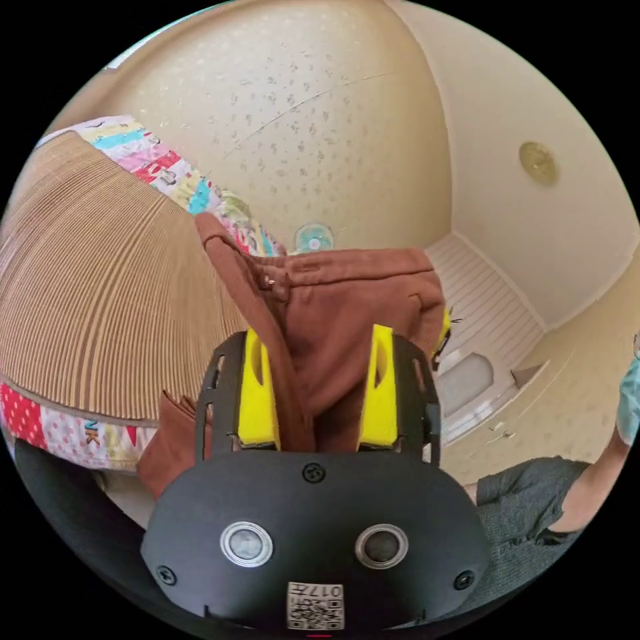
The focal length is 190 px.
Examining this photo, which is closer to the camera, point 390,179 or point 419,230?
point 390,179

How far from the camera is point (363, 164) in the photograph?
164.0cm

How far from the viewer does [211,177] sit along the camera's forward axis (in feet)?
4.074

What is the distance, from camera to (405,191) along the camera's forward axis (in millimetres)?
2059

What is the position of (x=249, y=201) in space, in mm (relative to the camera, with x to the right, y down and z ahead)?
(-764, -1291, 1592)

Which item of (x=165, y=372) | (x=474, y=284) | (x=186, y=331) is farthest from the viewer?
(x=474, y=284)

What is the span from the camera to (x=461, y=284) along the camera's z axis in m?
2.691

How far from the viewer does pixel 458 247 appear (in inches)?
112.60

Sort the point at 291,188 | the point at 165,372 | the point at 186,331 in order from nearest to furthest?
the point at 165,372 < the point at 186,331 < the point at 291,188

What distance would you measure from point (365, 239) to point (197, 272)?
2441mm

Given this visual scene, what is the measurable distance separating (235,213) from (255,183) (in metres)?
0.525

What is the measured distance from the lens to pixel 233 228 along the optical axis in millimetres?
1218

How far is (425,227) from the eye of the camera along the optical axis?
8.857 ft

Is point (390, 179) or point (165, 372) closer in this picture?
point (165, 372)

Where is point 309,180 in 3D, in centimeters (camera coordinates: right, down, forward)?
(-14.6, -156.5, 165.2)

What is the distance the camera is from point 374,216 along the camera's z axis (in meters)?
2.281

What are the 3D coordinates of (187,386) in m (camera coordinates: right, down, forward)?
(-0.353, 0.155, 0.401)

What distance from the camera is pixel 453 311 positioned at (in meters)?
2.641

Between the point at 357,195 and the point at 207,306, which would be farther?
the point at 357,195

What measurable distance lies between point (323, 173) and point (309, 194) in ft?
0.960

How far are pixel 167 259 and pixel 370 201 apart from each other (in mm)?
2375

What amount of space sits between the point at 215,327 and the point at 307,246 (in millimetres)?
1604

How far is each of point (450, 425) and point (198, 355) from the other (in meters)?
3.264
